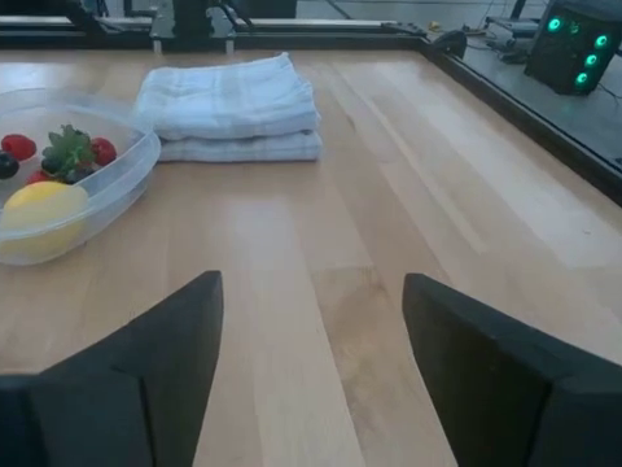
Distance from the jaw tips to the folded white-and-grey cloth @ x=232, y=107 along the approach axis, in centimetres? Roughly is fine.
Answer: ~30 cm.
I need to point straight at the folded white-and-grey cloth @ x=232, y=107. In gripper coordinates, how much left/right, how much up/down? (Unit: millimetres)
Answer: Left: 47 mm / up: 27 mm.
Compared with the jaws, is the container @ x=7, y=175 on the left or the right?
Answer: Left.
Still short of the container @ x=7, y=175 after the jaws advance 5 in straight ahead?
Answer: Yes.
